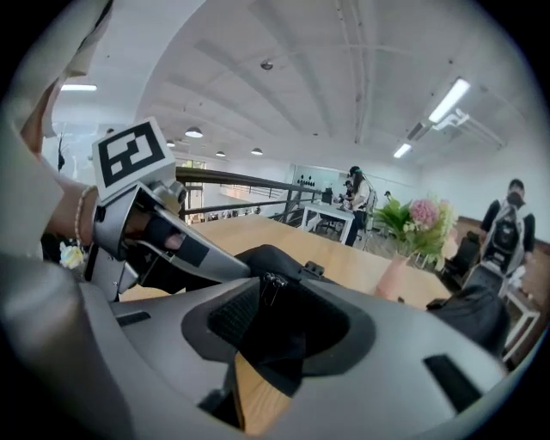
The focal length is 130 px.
what depth is the spot at <392, 173> at
(Unit: cm) No need to be exact. Use a full sentence.
Along the camera's viewing axis, the spot at <392, 173> is 377cm out.
Need depth of the bag seen at <275, 259> from the camera. (Unit: cm) No need to be exact. Use a full sentence.
The camera is separated from the bag seen at <275, 259> by 15cm.
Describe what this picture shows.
A fisheye view over a gripper shows a light brown table with flowers near it, a hand-worn device with a black-and-white marker at the left, and people standing in a bright room with a white ceiling.
From the camera, how far is the spot at <215, 107>, in cm? No need to be exact. Use a full sentence.
The spot at <215, 107> sits 336cm from the camera.
Depth reading at the spot at <187, 113>, in cm? No need to be exact. Use a full sentence.
The spot at <187, 113> lies at roughly 333cm from the camera.
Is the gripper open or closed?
It's hard to tell from this view.
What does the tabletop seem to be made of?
The tabletop seems to be made of light-coloured wood.
